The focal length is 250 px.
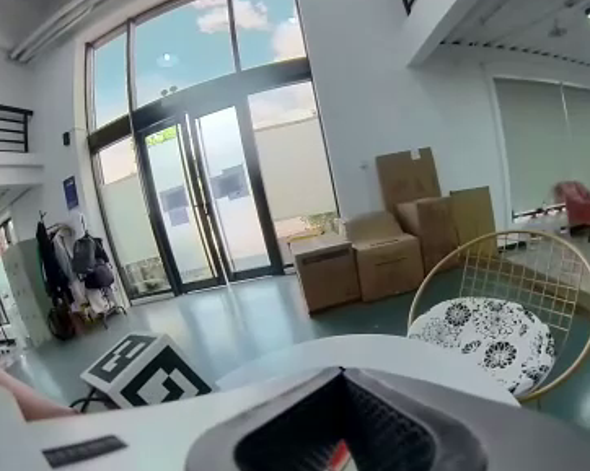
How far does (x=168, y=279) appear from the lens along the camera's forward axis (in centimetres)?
333.0

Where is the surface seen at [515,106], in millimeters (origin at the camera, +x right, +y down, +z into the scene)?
(2768, -1758, 2215)

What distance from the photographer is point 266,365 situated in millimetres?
440

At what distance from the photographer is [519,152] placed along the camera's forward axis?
7.544 ft

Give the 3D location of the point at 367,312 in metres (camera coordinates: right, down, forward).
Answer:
(0.526, 0.573, 1.722)

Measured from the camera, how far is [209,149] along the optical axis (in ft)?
10.034

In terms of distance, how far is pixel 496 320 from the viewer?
0.527m

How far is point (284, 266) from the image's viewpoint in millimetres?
3210

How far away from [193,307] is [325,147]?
2420mm

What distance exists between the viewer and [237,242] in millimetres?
3242

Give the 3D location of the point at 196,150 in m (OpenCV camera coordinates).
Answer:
(-1.268, -1.064, 3.055)

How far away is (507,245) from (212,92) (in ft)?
13.825

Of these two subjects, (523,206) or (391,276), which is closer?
(391,276)

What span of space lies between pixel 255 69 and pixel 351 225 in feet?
7.465

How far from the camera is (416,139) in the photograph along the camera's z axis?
2.475m

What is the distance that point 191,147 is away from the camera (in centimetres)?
304.8

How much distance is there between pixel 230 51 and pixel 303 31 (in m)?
0.951

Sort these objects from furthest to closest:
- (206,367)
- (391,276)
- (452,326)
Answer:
(391,276), (206,367), (452,326)

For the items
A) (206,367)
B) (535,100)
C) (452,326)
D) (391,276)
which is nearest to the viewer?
(452,326)

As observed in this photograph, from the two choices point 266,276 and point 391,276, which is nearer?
point 391,276

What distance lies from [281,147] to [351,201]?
1.090 meters

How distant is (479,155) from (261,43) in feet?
10.007

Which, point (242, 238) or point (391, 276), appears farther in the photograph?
point (242, 238)
